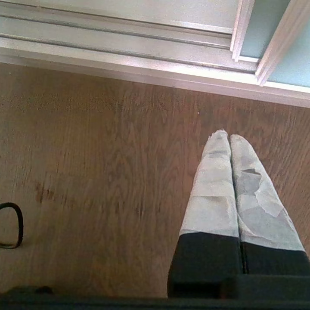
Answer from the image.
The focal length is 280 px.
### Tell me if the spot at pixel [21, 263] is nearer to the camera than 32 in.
Yes.

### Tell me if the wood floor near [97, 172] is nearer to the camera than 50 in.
Yes.

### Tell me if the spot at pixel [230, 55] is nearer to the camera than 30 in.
Yes.

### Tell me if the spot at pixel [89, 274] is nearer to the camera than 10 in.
No.

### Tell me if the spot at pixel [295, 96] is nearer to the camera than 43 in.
Yes.

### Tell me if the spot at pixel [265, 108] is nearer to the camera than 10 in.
No.

